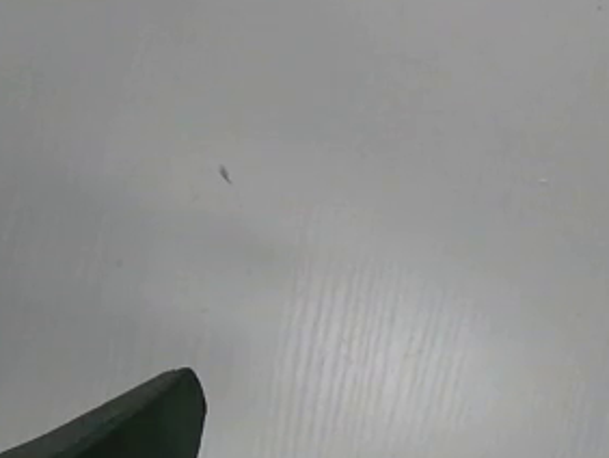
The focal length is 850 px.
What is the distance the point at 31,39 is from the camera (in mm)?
318

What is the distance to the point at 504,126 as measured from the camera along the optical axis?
35.4 centimetres

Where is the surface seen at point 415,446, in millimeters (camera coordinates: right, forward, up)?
(45, 341, -89)

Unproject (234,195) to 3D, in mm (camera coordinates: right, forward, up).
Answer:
(-25, 330, 12)

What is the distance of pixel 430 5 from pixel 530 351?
150 millimetres

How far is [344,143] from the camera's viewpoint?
0.339 metres

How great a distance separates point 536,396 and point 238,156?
159 millimetres

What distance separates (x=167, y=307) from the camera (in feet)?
1.062

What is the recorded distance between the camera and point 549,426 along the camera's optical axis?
353mm

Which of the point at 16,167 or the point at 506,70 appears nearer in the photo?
the point at 16,167

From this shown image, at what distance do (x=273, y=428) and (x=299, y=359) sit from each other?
0.093 ft

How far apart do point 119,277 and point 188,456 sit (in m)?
0.181

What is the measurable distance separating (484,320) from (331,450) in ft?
0.272

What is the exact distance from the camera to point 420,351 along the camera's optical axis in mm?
343

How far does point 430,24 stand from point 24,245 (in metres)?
0.175

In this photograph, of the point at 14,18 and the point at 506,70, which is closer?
the point at 14,18

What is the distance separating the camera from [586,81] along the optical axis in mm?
363

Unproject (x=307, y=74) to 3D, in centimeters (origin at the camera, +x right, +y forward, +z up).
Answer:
(0.2, 33.7, 5.9)

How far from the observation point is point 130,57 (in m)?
0.324

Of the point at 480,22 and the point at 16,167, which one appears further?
the point at 480,22

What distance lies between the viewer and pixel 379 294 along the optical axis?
34.0 cm
